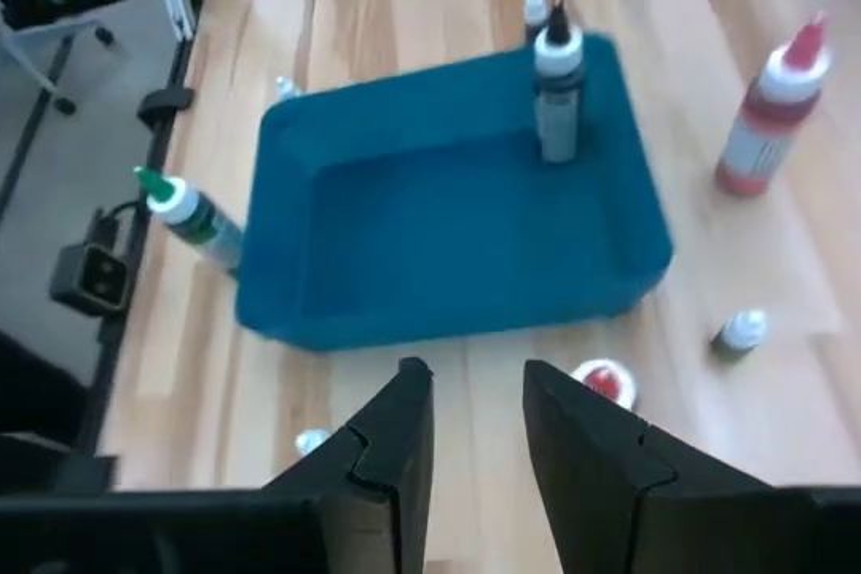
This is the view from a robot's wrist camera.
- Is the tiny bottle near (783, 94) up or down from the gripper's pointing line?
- Up.
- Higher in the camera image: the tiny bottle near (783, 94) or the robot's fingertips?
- The tiny bottle near (783, 94).
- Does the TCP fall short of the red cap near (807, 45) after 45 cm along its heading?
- No.
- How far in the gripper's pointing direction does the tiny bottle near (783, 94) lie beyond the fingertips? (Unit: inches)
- 7.5 in.
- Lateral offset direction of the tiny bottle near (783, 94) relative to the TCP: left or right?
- Right.
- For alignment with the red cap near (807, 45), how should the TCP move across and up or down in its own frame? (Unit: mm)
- 174 mm right / 80 mm up.
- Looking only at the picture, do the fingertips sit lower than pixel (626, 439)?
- No.
